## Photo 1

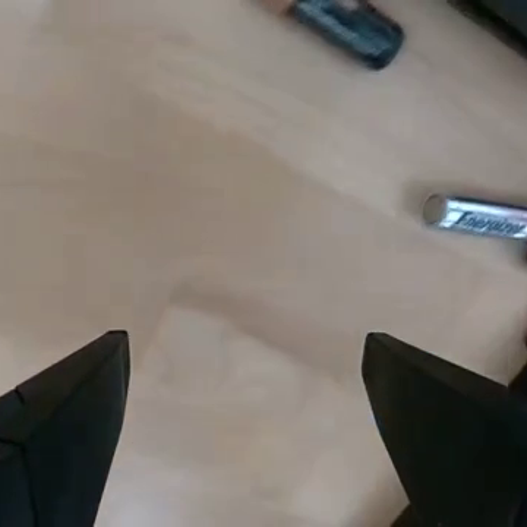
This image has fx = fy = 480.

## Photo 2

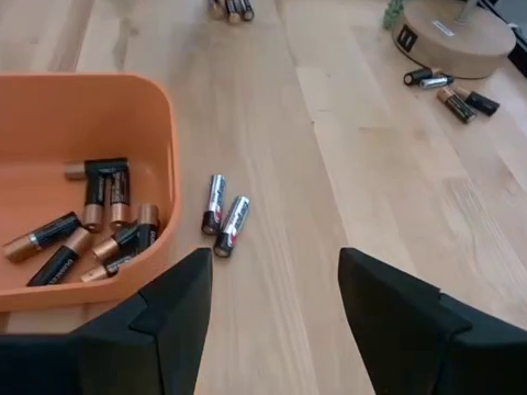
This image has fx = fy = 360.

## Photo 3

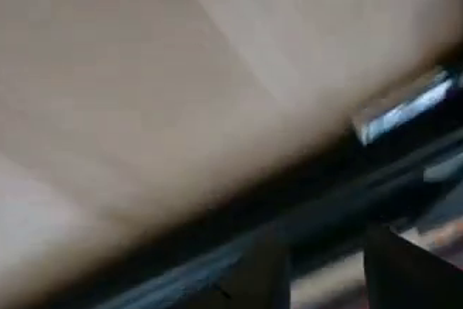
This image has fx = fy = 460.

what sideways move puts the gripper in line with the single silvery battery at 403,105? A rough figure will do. 0.03 metres to the right
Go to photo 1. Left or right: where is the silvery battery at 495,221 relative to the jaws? right
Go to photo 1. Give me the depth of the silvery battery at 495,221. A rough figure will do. about 0.16 metres
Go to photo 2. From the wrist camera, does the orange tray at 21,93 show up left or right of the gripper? left
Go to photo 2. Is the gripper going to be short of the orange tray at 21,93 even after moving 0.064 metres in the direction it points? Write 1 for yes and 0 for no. 1
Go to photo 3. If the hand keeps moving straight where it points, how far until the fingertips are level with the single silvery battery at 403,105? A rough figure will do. about 0.05 metres
